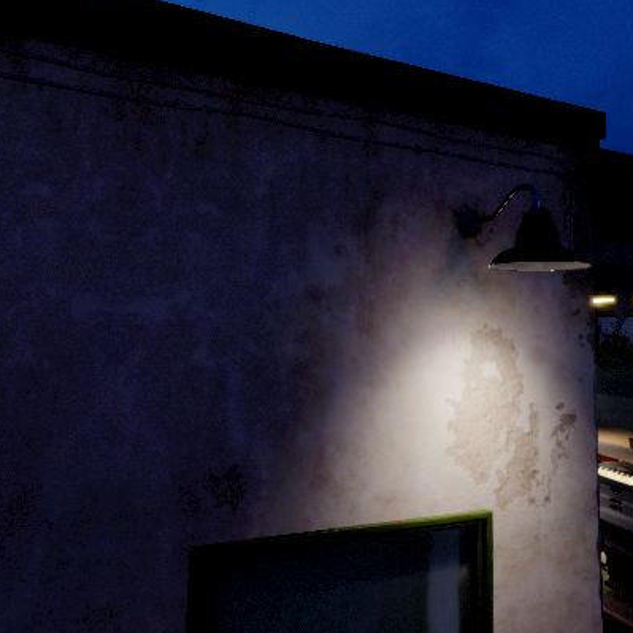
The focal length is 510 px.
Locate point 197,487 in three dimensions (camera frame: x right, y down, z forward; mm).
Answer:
(-562, 784, 2424)

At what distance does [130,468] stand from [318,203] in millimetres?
1573

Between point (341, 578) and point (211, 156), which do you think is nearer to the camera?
point (211, 156)

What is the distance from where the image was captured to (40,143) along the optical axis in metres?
2.10

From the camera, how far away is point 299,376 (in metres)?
2.63

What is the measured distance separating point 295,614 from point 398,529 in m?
0.67

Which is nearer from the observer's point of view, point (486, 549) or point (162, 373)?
point (162, 373)

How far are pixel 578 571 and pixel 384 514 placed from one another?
57.9 inches

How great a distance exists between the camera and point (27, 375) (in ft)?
6.91

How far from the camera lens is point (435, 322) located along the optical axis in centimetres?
298

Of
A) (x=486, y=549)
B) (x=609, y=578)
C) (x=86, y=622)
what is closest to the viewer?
(x=86, y=622)

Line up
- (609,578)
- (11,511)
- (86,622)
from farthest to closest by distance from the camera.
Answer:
(609,578)
(86,622)
(11,511)

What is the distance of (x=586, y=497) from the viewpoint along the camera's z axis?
3.47 m

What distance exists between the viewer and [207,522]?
245cm

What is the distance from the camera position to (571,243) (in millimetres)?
3413

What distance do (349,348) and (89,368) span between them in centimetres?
130

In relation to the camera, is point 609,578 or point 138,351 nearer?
point 138,351

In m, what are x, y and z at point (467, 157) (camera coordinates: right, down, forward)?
(0.90, -0.97, 3.06)

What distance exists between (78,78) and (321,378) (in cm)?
186

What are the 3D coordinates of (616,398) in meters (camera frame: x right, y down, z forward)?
(14.44, 3.82, 26.27)

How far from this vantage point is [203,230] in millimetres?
2411

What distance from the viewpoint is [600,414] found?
71.5 ft

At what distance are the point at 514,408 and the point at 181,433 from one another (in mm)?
2002
